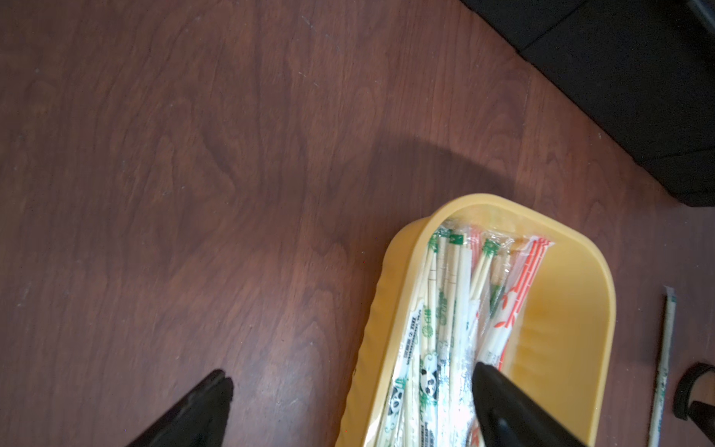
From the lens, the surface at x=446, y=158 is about 21.5 cm away.
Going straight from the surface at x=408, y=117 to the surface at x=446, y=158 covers 4.5 cm.
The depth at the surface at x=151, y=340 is 15.2 cm.
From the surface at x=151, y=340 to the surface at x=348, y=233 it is 13.5 cm.
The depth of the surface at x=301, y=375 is 17.7 cm.
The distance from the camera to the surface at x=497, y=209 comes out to 15.3 cm.
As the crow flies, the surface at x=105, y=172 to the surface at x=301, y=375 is 16.8 cm.
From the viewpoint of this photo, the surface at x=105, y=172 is 14.8 cm away.
